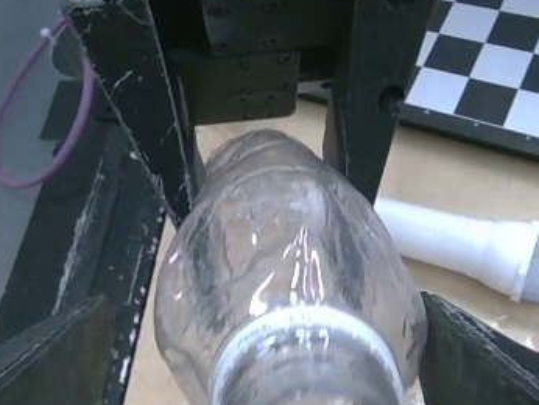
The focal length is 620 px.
If the labelled bottle at (292, 312) should be pushed toward the white microphone, do the fingers go on its right or left side in the camera image? -> left
Taking horizontal pixel position as a number rising toward the right, does the labelled bottle at (292, 312) score higher than the white microphone? -> no
If the camera faces along -z, as in OpenGL, which would have the smaller z coordinate, the white microphone or the labelled bottle at (292, 312)? -> the white microphone
Moving at the same steady speed straight from the camera, which could the gripper reach last, the white microphone or the labelled bottle at (292, 312)? -> the white microphone
